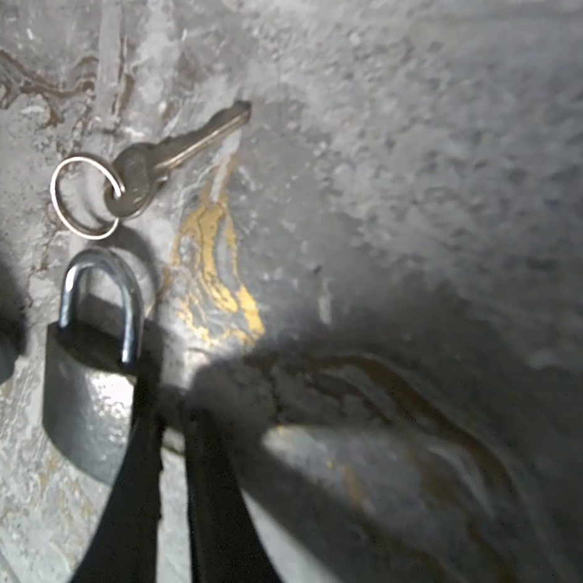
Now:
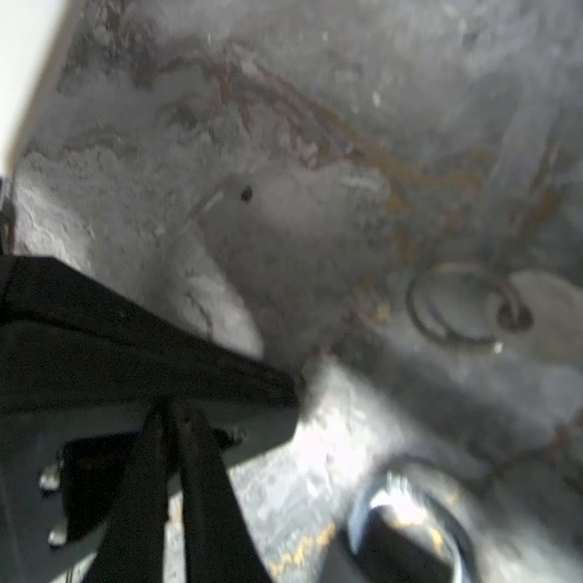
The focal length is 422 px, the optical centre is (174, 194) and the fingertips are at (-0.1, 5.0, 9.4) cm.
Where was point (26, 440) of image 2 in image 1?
out of view
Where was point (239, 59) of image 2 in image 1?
out of view
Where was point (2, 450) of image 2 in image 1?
out of view
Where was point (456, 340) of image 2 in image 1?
[102, 225]
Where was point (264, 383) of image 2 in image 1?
out of view
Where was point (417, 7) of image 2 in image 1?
out of view
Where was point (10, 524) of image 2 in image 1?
out of view
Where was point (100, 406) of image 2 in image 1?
out of view
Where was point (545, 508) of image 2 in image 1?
[169, 339]
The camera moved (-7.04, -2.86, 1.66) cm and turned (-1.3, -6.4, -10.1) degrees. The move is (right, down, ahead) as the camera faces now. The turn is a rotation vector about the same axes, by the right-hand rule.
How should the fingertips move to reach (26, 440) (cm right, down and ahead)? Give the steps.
Same point in image 1: out of view, so can't triangulate
Estimated depth ~ 8.3 cm
Right of the camera ~ -2.9 cm
Down from the camera ~ 4.5 cm
Offset = (right, down, depth) - fingertips = (-2.9, 4.5, 8.3) - (-0.1, 5.0, 9.4) = (-2.8, -0.5, -1.1) cm
Between the fingers? maybe
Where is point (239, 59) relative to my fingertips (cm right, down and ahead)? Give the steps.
Same point in image 1: out of view, so can't triangulate
Estimated depth ~ 13.3 cm
Right of the camera ~ 2.1 cm
Down from the camera ~ -4.0 cm
Offset = (right, down, depth) - fingertips = (2.1, -4.0, 13.3) - (-0.1, 5.0, 9.4) = (2.2, -9.0, 3.9) cm
Between the fingers? no
